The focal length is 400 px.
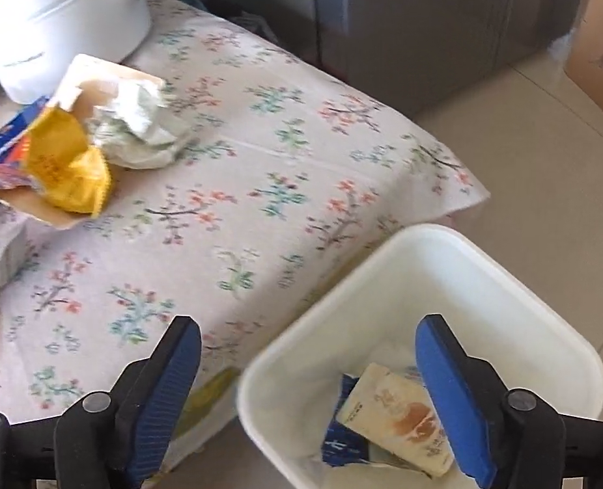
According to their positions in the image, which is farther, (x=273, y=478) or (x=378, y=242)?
(x=273, y=478)

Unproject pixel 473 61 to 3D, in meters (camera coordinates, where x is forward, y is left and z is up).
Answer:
(0.671, -0.335, 0.354)

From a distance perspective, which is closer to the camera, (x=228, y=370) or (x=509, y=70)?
(x=228, y=370)

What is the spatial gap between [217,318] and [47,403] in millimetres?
137

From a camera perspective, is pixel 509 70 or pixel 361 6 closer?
pixel 361 6

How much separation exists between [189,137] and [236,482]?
425mm

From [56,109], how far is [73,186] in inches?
2.70

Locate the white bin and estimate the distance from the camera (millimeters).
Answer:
(535, 322), 279 millimeters

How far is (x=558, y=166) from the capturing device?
0.66 m

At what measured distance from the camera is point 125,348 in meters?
0.23

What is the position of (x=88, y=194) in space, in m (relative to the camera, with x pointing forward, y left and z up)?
(0.269, 0.159, 0.035)

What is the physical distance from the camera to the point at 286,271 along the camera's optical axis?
0.26 m

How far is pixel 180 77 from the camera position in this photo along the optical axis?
38.0 cm

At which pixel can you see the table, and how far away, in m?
[242,166], 0.303 m

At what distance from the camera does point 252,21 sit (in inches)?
24.58

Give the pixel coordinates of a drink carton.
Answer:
(398, 419)

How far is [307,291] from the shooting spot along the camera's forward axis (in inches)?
11.14

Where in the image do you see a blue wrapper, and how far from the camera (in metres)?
[343, 439], 0.409 metres

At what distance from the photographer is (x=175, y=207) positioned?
0.947 feet

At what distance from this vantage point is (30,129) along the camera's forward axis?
257 mm

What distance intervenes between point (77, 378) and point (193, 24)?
0.43 meters
